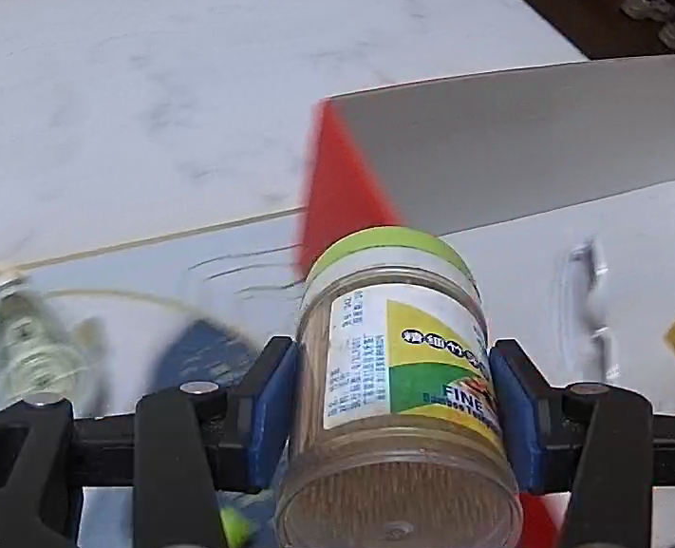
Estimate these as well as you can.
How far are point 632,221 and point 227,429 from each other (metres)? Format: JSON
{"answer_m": 0.371}
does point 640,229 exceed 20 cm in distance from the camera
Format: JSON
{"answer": true}
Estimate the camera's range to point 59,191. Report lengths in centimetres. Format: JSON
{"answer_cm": 37.5}
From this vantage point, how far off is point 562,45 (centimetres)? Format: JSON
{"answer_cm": 53.9}
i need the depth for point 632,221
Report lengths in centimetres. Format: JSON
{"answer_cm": 41.4}
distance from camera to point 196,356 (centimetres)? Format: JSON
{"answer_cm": 32.5}
